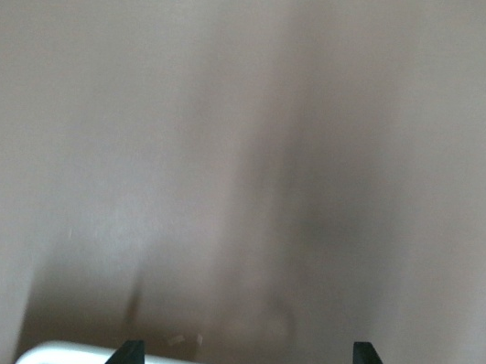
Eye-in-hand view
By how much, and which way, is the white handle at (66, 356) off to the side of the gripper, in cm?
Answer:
12.3 left
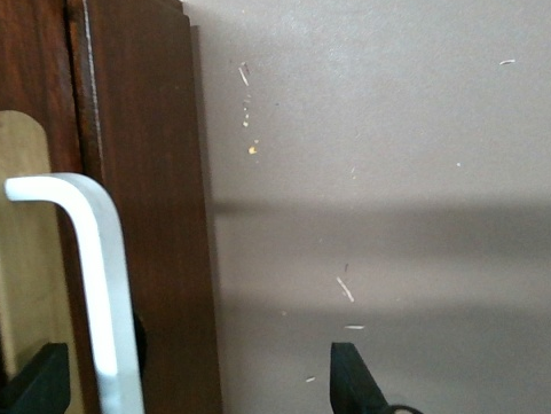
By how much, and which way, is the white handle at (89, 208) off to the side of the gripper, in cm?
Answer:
2.9 left
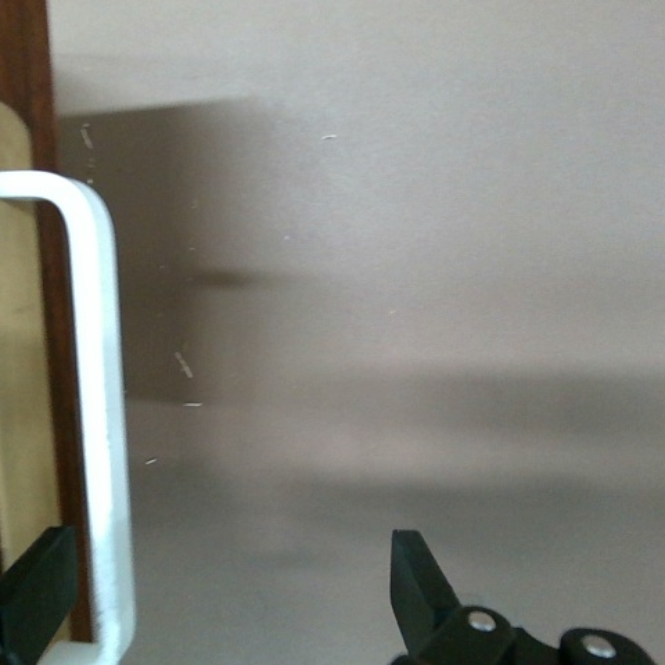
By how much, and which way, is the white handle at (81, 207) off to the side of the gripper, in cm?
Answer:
4.1 left
